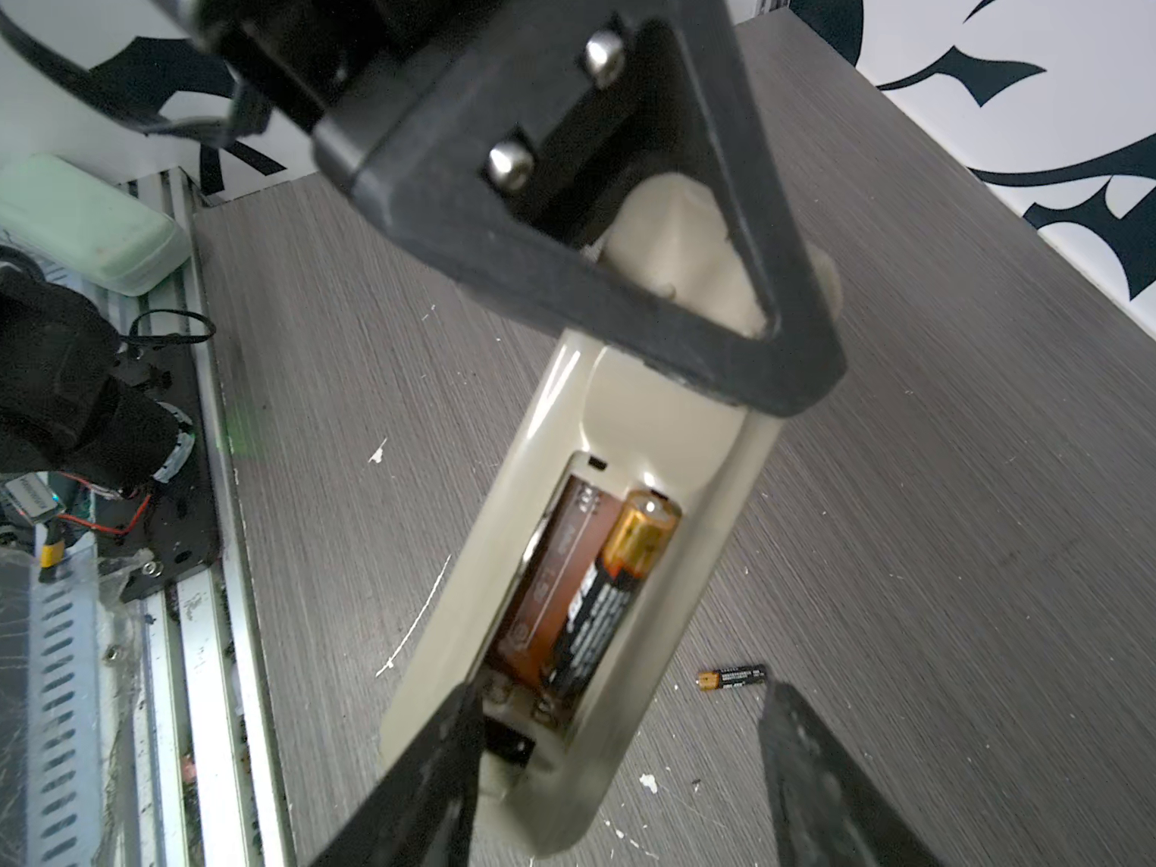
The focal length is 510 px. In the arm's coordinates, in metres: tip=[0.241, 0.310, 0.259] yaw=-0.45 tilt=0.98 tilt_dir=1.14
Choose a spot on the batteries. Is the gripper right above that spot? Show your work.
Batteries: at (608, 587)
Going straight down, the gripper lands at: (619, 708)
Offset right in the picture ~ -0.002 m
Offset up in the picture ~ 0.018 m
Picture right, in the arm's axes = (cos(yaw), sin(yaw)) = (cos(-0.45), sin(-0.45)) = (0.900, -0.435)
Picture up, in the arm's axes = (-sin(yaw), cos(yaw)) = (0.435, 0.900)
Move = offset right * picture right + offset up * picture up = -0.002 * (0.900, -0.435) + 0.018 * (0.435, 0.900) = (0.006, 0.017) m
Target = tip + move = (0.241, 0.310) + (0.006, 0.017) = (0.247, 0.327) m
Distance to move = sqrt(0.006**2 + 0.017**2) = 0.018 m
Lined up (within 0.02 m)? 0.018 < 0.02, so yes
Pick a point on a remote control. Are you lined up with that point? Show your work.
Remote control: at (623, 407)
Going straight down, the gripper lands at: (619, 708)
Offset right in the picture ~ 0.001 m
Offset up in the picture ~ 0.046 m
Picture right, in the arm's axes = (cos(yaw), sin(yaw)) = (cos(-0.45), sin(-0.45)) = (0.900, -0.435)
Picture up, in the arm's axes = (-sin(yaw), cos(yaw)) = (0.435, 0.900)
Move = offset right * picture right + offset up * picture up = 0.001 * (0.900, -0.435) + 0.046 * (0.435, 0.900) = (0.021, 0.041) m
Target = tip + move = (0.241, 0.310) + (0.021, 0.041) = (0.262, 0.351) m
Distance to move = sqrt(0.021**2 + 0.041**2) = 0.046 m
Lined up (within 0.02 m)? 0.046 >= 0.02, so no
